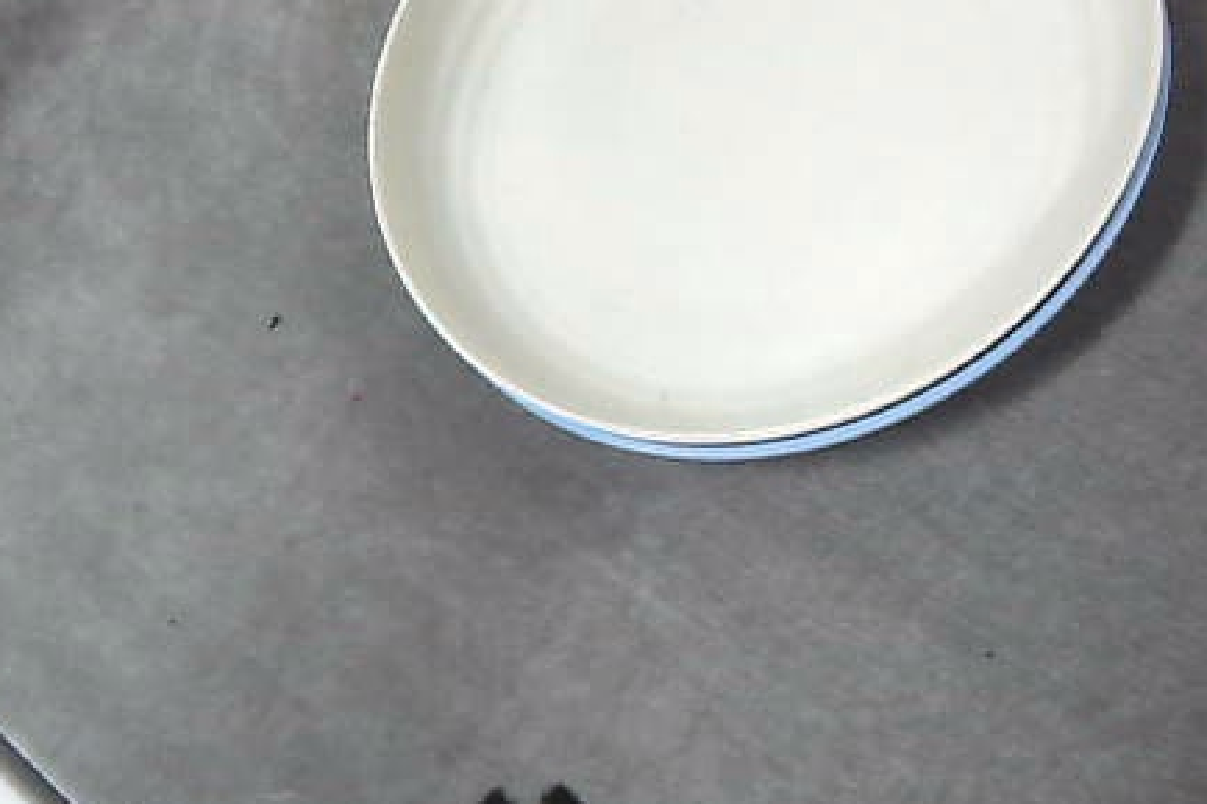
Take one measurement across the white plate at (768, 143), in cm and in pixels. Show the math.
Actual size ≈ 20.7 cm
Edges: (368, 164), (1155, 164)
Apparent size = 1155 - 368 = 787 px
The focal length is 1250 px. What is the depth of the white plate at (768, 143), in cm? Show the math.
Distance from the camera = focal length · actual size / apparent size = 1250 · 20.7 / 787 = 32.9 cm
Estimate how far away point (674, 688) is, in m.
0.320
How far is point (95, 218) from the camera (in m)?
0.435
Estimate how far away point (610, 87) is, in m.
0.370
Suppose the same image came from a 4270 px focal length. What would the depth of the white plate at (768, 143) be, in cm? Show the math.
Distance from the camera = focal length · actual size / apparent size = 4270 · 20.7 / 787 = 112.3 cm
